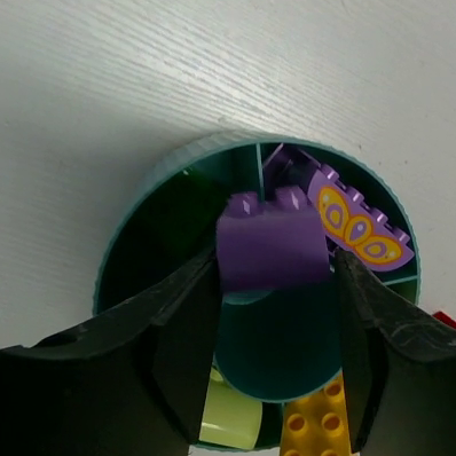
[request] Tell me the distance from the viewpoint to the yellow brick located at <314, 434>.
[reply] about 0.196 m
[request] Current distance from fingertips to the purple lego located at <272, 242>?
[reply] about 0.007 m
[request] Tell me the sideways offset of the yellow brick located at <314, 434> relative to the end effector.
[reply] 0.015 m to the right
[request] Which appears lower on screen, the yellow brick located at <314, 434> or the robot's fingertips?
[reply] the yellow brick located at <314, 434>
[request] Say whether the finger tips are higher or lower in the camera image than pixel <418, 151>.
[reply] lower
